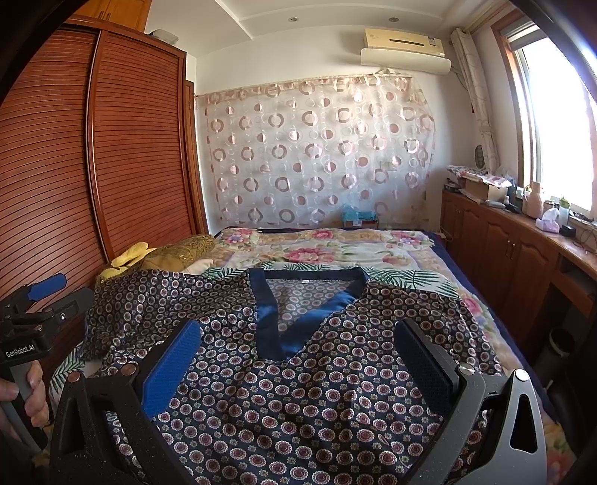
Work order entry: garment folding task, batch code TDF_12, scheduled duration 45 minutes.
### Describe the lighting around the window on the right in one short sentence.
Bright daylight makes the window look overexposed.

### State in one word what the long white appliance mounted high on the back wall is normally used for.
Cooling

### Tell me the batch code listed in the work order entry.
The batch code is TDF_12.

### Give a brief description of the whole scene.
A dark patterned garment with a blue V-shaped neckline is spread out on a bed with floral bedding, with black and blue gripper jaws in the foreground. Large reddish-brown wooden doors stand on the left, and a wooden cabinet with a cluttered top runs below a bright window on the right. A sheer curtain with a circle pattern hangs across the back wall.

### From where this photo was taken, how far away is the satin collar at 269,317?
About 0.34 m.

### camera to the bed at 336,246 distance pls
1.31 m or so.

